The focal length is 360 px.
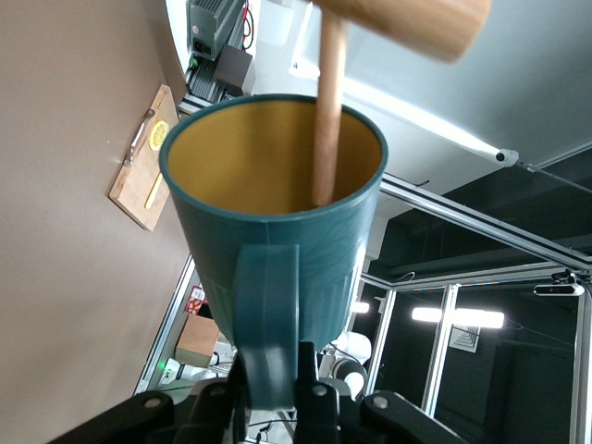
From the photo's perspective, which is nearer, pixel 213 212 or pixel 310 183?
pixel 213 212

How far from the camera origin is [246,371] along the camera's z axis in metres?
0.108

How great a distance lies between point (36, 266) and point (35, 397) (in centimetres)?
30.5

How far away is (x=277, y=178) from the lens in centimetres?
16.8

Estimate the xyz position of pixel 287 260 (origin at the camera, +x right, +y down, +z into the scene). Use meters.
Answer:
(-0.003, 0.009, 0.099)

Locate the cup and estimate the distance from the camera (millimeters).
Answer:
(278, 232), 98 millimeters

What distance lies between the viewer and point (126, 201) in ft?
2.182

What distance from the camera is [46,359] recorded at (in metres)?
0.607

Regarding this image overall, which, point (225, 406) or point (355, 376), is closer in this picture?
point (225, 406)

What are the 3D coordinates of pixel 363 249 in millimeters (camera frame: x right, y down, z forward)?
(23, 8, 128)

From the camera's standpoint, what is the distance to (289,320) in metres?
0.093

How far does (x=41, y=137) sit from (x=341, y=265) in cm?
41.5

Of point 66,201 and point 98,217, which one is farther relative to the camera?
point 98,217

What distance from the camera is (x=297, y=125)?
15.3 cm

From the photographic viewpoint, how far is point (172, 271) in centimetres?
159.9

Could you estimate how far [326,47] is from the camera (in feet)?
0.400

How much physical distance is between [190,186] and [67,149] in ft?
1.324

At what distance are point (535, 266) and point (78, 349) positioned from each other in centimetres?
122.4
